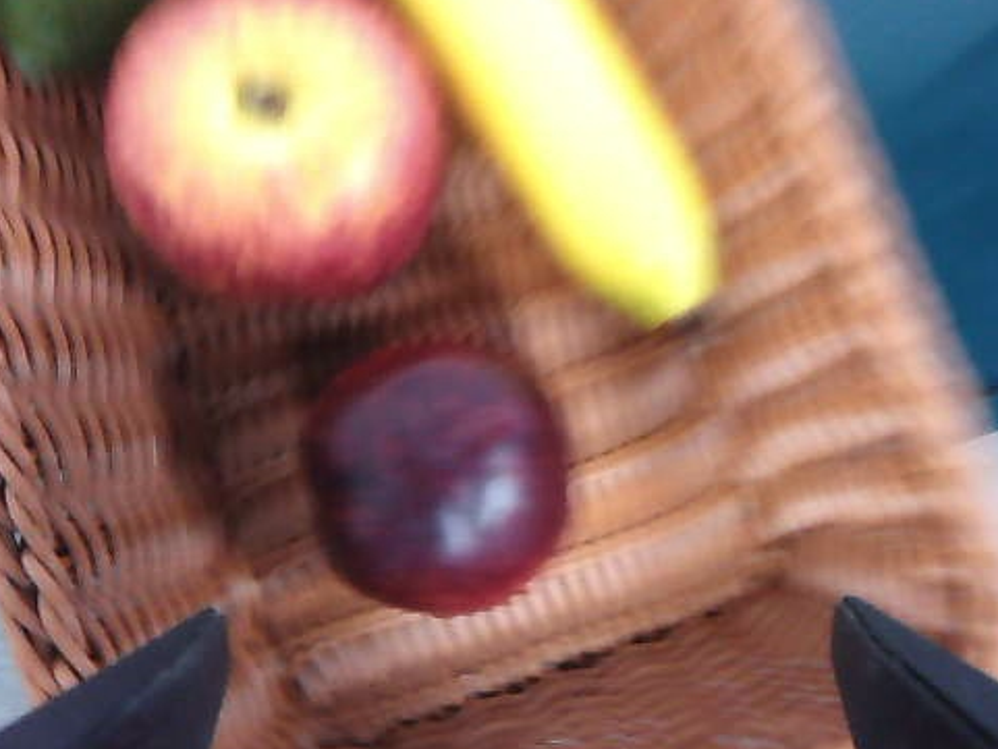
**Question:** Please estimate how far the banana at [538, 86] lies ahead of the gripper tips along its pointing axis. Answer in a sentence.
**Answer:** Moving straight along its axis, the tool tip reaches the level of the banana at [538, 86] after 4.6in.

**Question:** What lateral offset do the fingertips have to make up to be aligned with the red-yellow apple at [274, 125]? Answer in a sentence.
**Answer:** The left/right displacement of the red-yellow apple at [274, 125] relative to the tool tip is 2.0in left.

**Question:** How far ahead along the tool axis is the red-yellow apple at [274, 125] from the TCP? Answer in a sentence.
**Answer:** Looking down the gripper's axis, the fingertips are behind the red-yellow apple at [274, 125] by 3.2in.

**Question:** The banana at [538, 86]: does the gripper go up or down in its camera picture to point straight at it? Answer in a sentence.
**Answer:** In the gripper's camera frame, the direction toward the banana at [538, 86] is up.

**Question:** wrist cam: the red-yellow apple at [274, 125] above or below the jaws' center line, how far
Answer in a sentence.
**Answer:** Relative to where the jaws point in the wrist view, the red-yellow apple at [274, 125] is 2.3in up.

